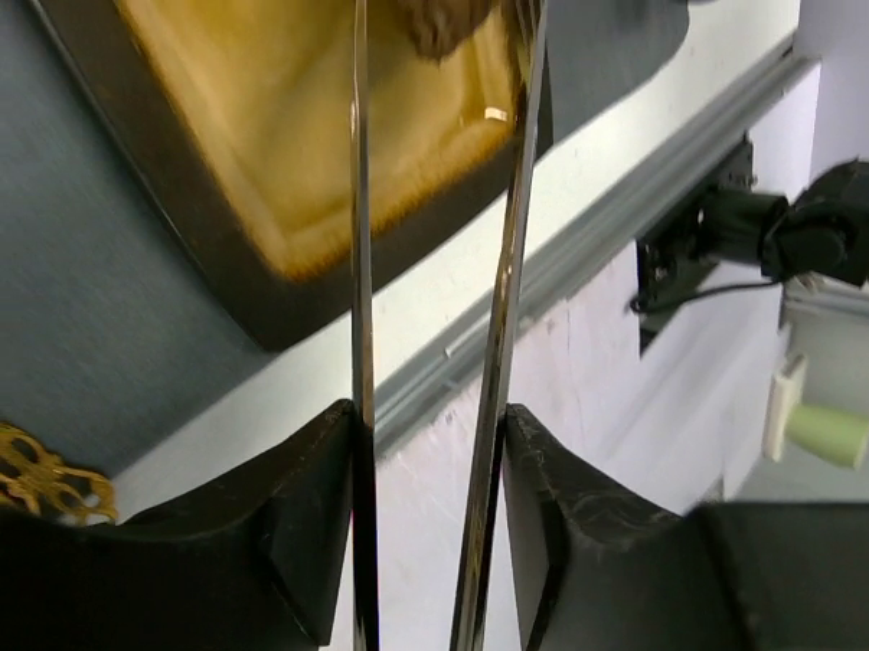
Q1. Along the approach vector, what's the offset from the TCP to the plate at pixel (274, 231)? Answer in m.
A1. 0.091

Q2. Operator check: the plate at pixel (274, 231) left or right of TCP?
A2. left

